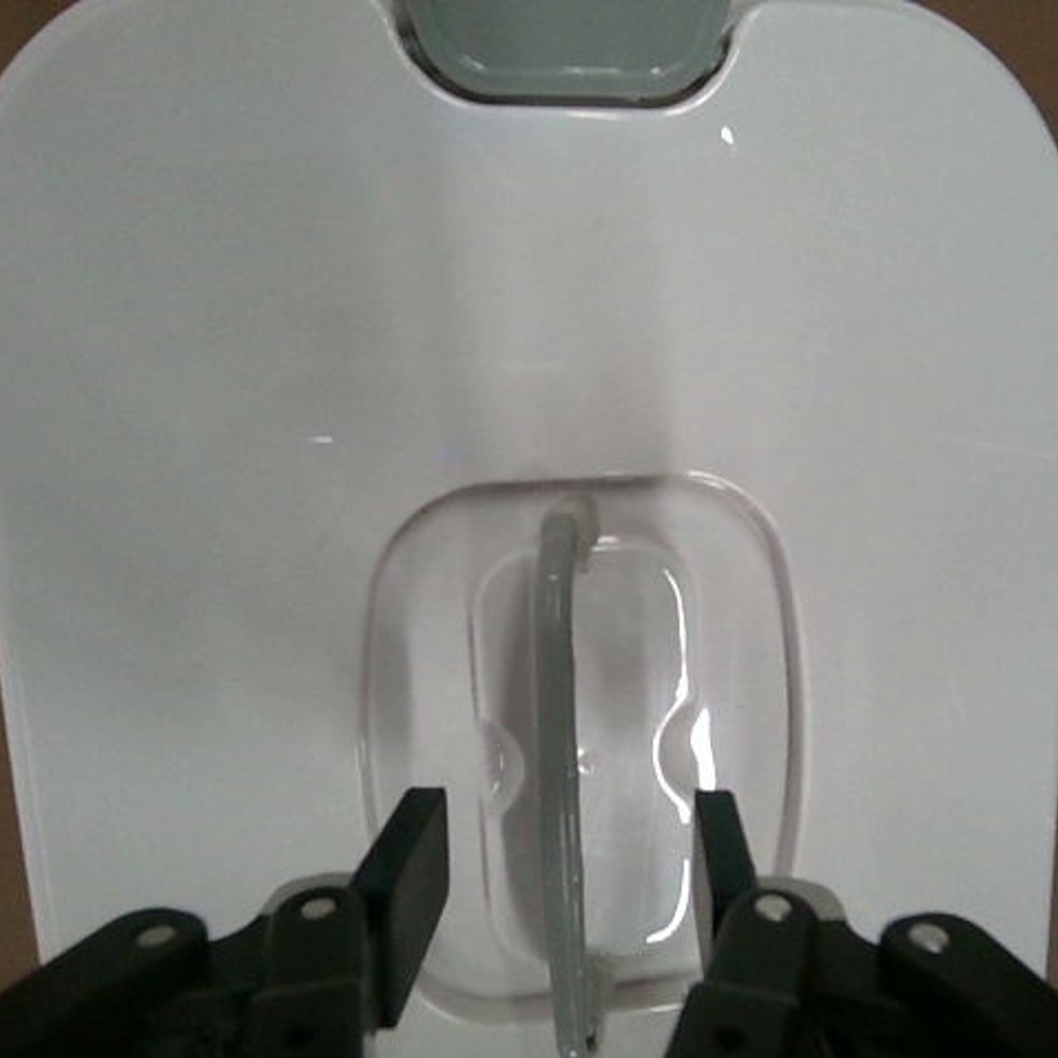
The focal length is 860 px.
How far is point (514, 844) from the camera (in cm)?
19.0
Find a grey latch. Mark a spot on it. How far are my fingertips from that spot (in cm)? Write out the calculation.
Where the fingertips would meet: at (568, 865), depth ≈ 16.4 cm
Grey latch: at (505, 49), depth ≈ 16.1 cm
Ahead = object depth − fingertip depth = 16.1 − 16.4 = -0.3 cm
Right of the fingertips ≈ -1.2 cm
Down from the fingertips ≈ -15.5 cm
Distance = √(ahead² + right² + down²) = √((-0.3)² + (-1.2)² + (-15.5)²) = 15.5 cm
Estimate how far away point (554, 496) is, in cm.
17.9
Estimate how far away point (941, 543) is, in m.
0.195
